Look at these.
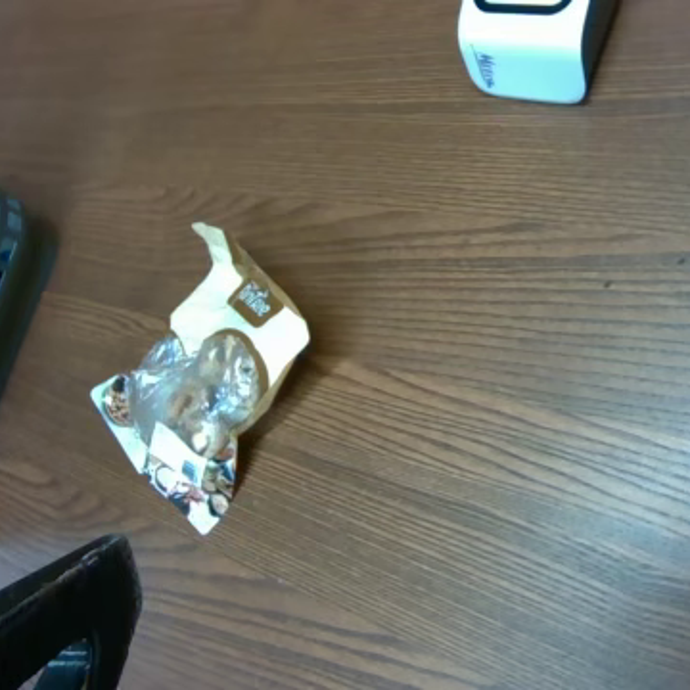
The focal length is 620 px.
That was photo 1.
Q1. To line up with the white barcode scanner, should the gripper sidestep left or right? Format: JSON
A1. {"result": "right"}

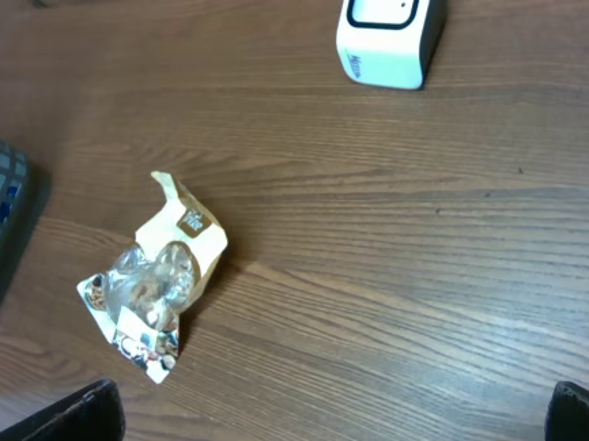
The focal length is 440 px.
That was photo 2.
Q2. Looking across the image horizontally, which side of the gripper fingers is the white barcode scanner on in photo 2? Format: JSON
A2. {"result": "right"}

